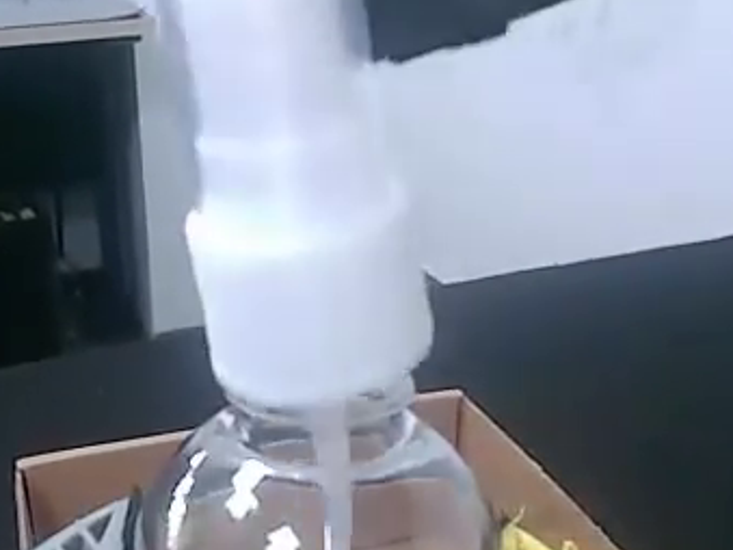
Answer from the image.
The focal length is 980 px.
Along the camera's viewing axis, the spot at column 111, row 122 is 1.60 m out.
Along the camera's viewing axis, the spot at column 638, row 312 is 0.57 m out.
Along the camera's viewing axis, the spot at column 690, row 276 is 0.62 m out.
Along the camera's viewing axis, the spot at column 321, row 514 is 0.10 m out.
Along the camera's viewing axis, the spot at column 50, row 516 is 0.31 m out.
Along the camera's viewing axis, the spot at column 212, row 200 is 0.09 m out.
